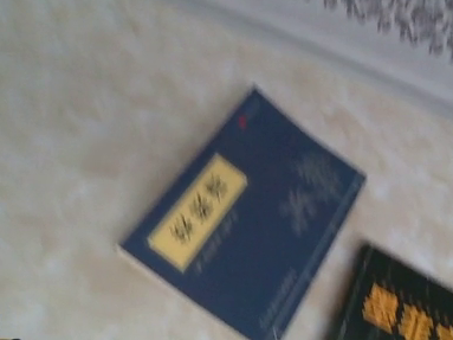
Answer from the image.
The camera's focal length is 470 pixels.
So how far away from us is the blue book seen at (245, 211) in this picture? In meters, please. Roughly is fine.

about 0.36 meters

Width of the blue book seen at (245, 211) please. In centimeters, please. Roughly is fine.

about 13 centimeters

